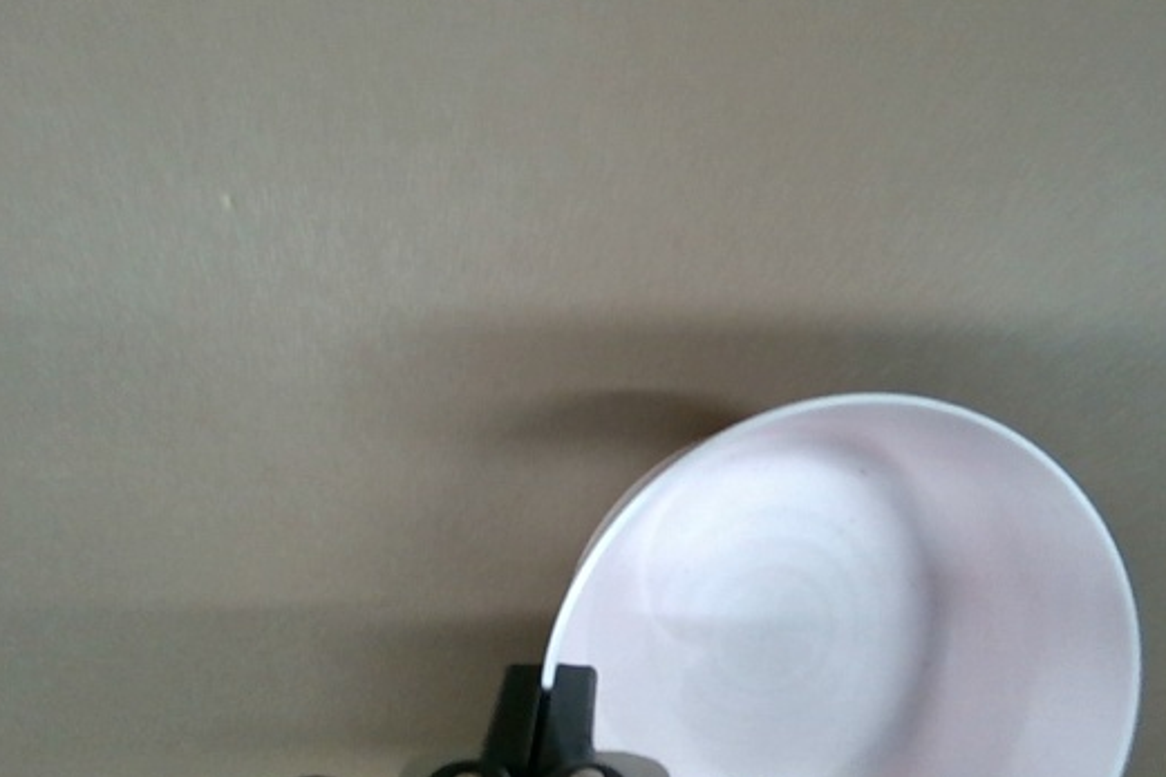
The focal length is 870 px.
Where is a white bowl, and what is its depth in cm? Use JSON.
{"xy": [856, 605], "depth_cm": 19.3}
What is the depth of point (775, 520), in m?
0.191
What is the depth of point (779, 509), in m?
0.190
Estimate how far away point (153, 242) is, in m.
0.183
